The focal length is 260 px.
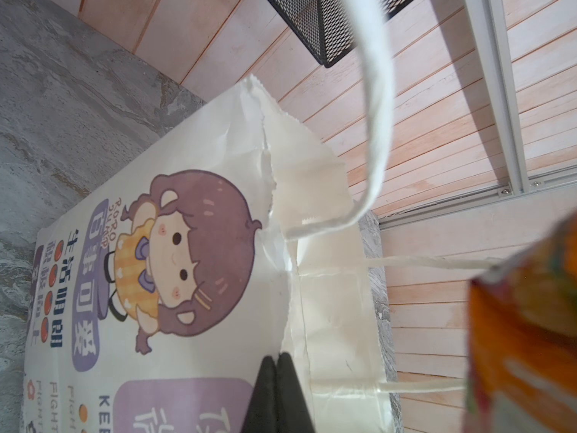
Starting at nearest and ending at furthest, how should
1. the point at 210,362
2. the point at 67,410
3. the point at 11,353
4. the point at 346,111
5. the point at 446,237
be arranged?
1. the point at 210,362
2. the point at 67,410
3. the point at 11,353
4. the point at 346,111
5. the point at 446,237

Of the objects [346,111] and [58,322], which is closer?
[58,322]

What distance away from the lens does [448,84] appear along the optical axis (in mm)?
440

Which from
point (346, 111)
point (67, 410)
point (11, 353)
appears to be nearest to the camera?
point (67, 410)

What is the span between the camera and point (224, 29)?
1.119 ft

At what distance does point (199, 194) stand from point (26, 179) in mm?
266

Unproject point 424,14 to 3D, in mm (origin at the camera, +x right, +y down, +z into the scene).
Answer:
(175, -244, 343)

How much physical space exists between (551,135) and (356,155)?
387 millimetres

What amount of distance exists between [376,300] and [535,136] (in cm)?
49.5

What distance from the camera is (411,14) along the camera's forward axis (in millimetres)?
341

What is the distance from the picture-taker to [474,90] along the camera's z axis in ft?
1.482

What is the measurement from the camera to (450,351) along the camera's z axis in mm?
726

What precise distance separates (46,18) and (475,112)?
66.7 centimetres

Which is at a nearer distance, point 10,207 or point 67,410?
point 67,410

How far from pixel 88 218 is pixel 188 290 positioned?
114mm

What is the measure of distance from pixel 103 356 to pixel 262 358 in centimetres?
9.9

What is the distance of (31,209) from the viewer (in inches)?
9.63

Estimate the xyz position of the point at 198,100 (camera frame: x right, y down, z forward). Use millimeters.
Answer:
(-153, -184, 431)

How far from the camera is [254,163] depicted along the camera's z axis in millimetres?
105

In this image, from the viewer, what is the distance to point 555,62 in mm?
411

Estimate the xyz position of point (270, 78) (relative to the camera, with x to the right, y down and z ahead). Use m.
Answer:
(-0.030, -0.206, 0.411)

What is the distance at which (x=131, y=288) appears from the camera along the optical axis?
0.404ft

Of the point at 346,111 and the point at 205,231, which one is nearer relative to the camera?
the point at 205,231
